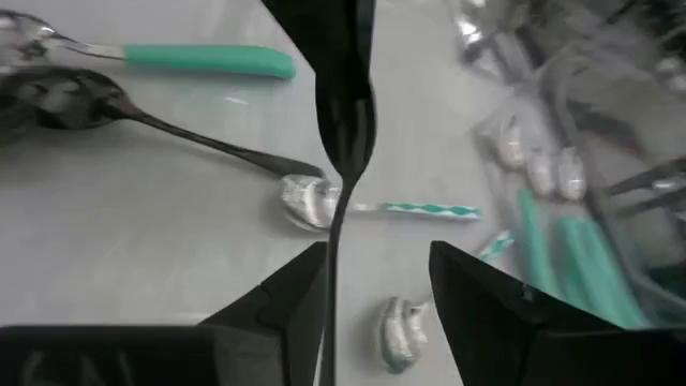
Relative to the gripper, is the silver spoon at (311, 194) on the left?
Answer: Yes
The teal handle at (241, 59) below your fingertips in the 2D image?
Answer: No.
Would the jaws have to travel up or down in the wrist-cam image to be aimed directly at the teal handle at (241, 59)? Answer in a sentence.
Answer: To face the teal handle at (241, 59) head-on, the arm should shift in its camera frame up.
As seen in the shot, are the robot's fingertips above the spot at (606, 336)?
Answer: Yes.
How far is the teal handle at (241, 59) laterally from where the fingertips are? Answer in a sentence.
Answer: Measured left/right from the fingertips, the teal handle at (241, 59) sits 8.0 cm to the left.
